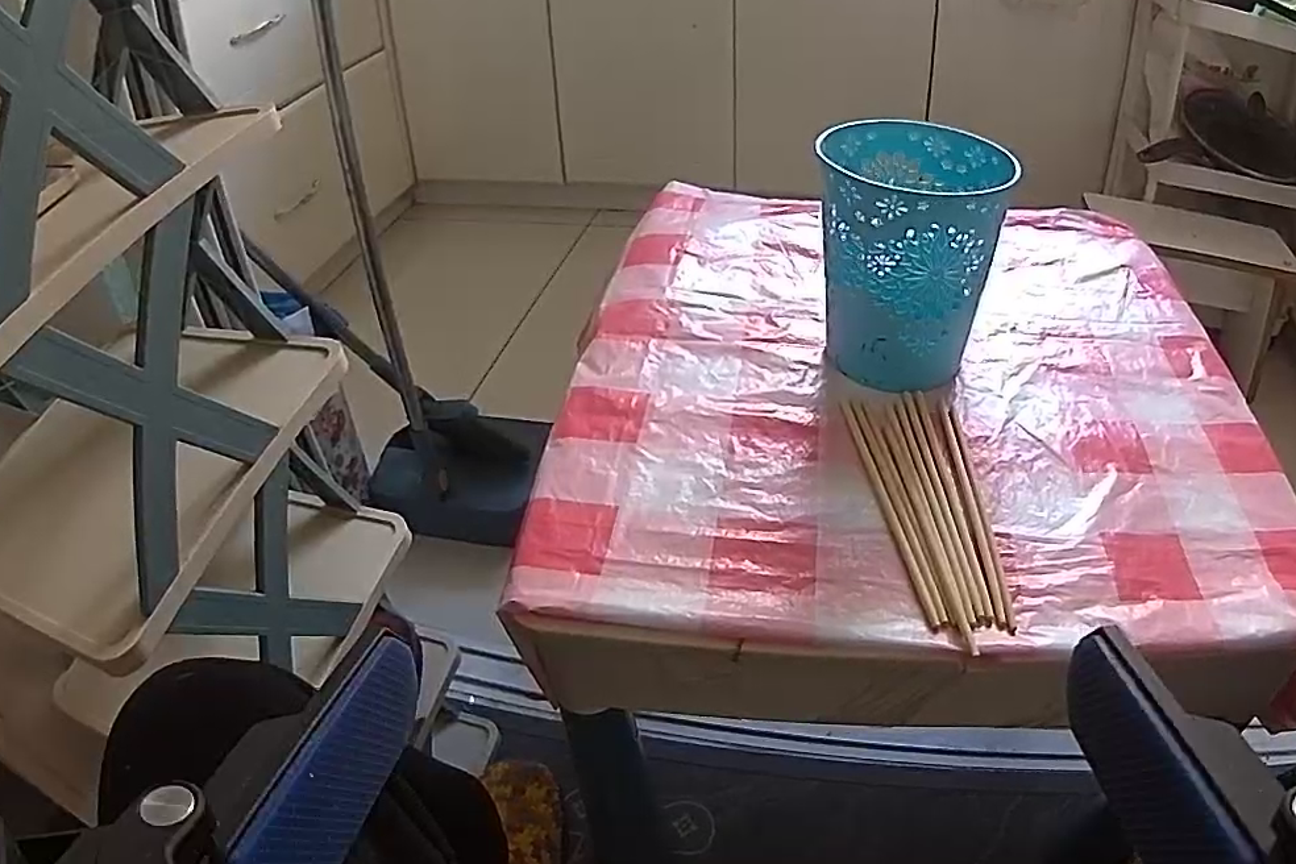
The tall teal cut-out basket @ (913, 195) would linger in the frame longest under a pan in which direction, left or right?

right

Which way does the chopstick @ (913, 445) travel if it's shoved outward, away from the photo's middle, left or right?

right

